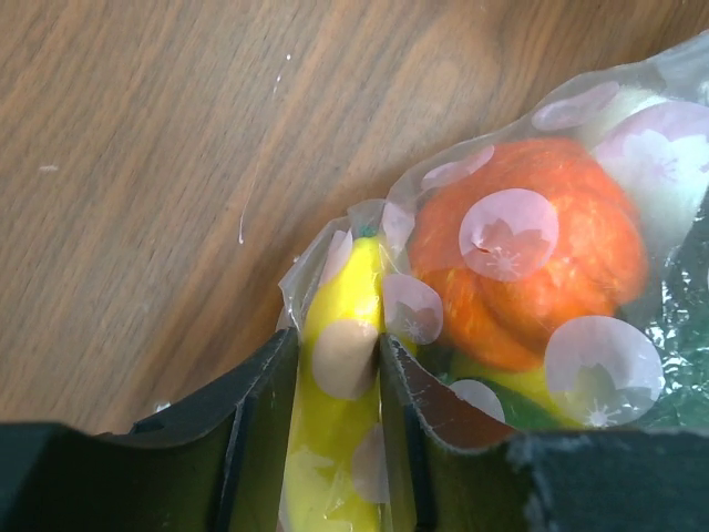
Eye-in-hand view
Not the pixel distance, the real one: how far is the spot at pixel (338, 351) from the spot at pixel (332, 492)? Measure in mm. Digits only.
47
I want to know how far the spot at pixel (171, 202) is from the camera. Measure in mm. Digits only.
178
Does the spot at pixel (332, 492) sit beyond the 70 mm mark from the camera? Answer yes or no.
Yes.
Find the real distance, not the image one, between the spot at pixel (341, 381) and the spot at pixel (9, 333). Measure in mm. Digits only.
137
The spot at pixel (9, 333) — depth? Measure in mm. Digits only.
170
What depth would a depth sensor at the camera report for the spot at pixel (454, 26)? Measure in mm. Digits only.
195
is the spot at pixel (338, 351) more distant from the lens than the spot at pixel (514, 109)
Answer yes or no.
No.
